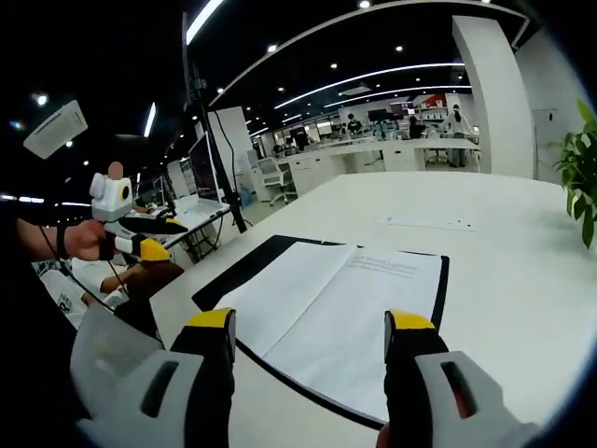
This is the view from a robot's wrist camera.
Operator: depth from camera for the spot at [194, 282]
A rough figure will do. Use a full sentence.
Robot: The distance between the lens and the spot at [194, 282] is 47 cm.
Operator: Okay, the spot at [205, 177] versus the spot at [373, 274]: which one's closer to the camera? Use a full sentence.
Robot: Between the spot at [205, 177] and the spot at [373, 274], the one closer to the camera is the spot at [373, 274].
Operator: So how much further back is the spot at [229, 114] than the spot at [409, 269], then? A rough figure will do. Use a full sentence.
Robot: Depth-wise, the spot at [229, 114] exceeds the spot at [409, 269] by 375 cm.
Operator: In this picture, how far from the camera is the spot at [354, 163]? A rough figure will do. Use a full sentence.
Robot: The spot at [354, 163] sits 324 cm from the camera.
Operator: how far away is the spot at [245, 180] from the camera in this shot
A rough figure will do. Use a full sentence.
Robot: From the viewpoint of this photo, the spot at [245, 180] is 410 cm away.
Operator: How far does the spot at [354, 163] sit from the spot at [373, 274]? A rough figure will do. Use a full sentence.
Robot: The segment joining the spot at [373, 274] and the spot at [354, 163] has a length of 323 cm.
